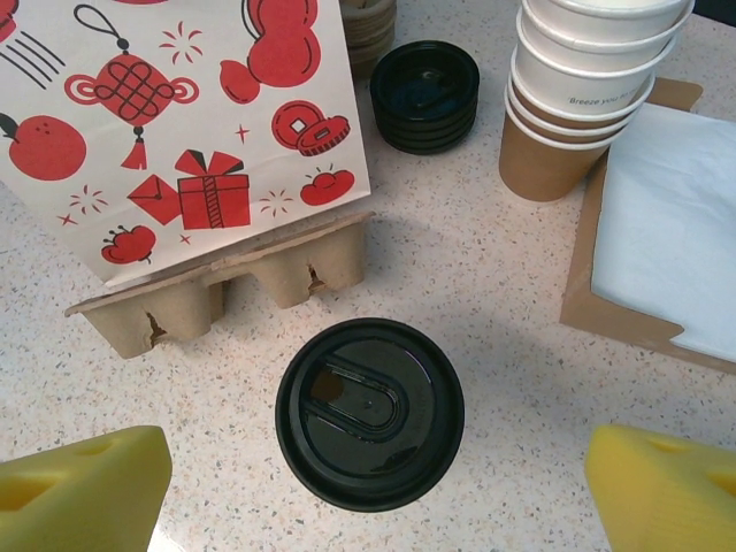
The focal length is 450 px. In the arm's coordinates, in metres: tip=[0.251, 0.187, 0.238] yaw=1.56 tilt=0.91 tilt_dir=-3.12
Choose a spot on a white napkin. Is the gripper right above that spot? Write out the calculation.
White napkin: at (665, 244)
Spot straight below the gripper: (386, 474)
Offset right in the image ≈ 0.204 m
Offset up in the image ≈ 0.157 m
Image right, in the arm's axes = (cos(yaw), sin(yaw)) = (cos(1.56), sin(1.56)) = (0.011, 1.000)
Image up, in the arm's axes = (-sin(yaw), cos(yaw)) = (-1.000, 0.011)
Move = offset right × image right + offset up × image up = 0.204 × (0.011, 1.000) + 0.157 × (-1.000, 0.011) = (-0.155, 0.206) m
Goal = tip + move = (0.251, 0.187) + (-0.155, 0.206) = (0.096, 0.393) m
Length of the move = √((-0.155)² + 0.206²) = 0.258 m
Lined up (within 0.02 m)? 0.258 ≥ 0.02, so no
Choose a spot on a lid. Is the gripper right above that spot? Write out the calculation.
Lid: at (372, 414)
Spot straight below the gripper: (386, 474)
Offset right in the image ≈ -0.006 m
Offset up in the image ≈ 0.025 m
Image right, in the arm's axes = (cos(yaw), sin(yaw)) = (cos(1.56), sin(1.56)) = (0.011, 1.000)
Image up, in the arm's axes = (-sin(yaw), cos(yaw)) = (-1.000, 0.011)
Move = offset right × image right + offset up × image up = -0.006 × (0.011, 1.000) + 0.025 × (-1.000, 0.011) = (-0.025, -0.006) m
Goal = tip + move = (0.251, 0.187) + (-0.025, -0.006) = (0.226, 0.181) m
Length of the move = √((-0.025)² + (-0.006)²) = 0.026 m
Lined up (within 0.02 m)? 0.026 ≥ 0.02, so no
